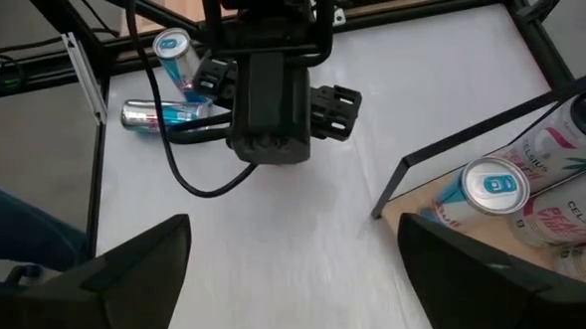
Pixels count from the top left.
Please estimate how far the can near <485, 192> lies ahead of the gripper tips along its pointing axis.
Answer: About 15.3 centimetres.
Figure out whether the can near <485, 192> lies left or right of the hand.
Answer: Should be right.
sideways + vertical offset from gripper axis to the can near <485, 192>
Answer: It's 17.4 centimetres right and 5.0 centimetres down.
